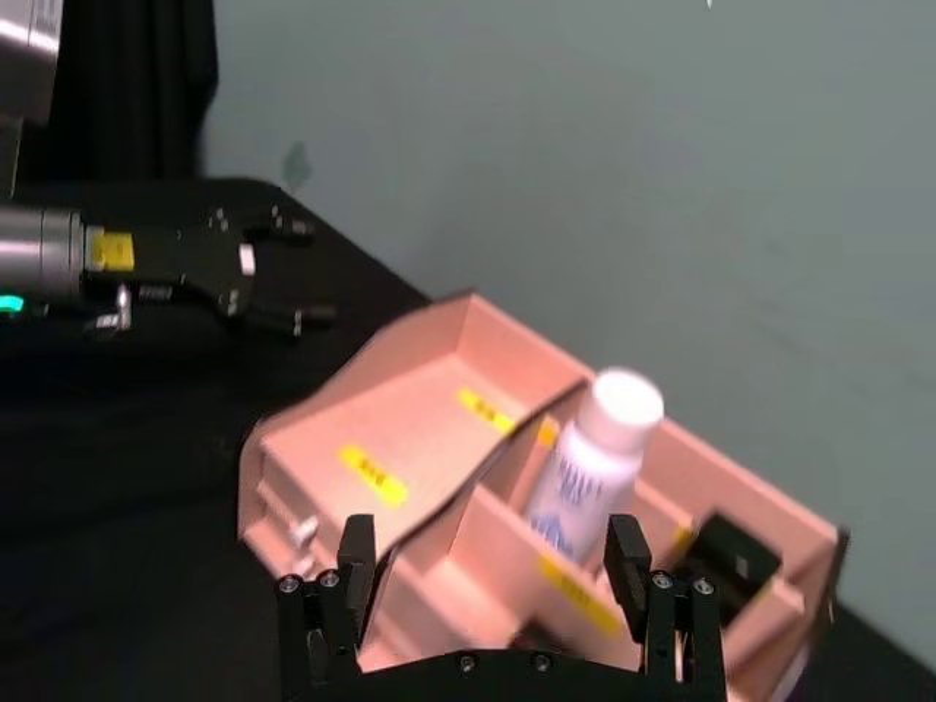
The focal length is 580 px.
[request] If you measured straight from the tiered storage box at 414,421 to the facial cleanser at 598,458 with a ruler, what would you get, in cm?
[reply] Approx. 14.4 cm
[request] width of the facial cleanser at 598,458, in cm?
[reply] Approx. 4.1 cm
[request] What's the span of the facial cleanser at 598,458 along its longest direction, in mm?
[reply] Approx. 99 mm
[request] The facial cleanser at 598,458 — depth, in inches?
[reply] Approx. 10.6 in
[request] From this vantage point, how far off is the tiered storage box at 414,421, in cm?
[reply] Approx. 37.6 cm
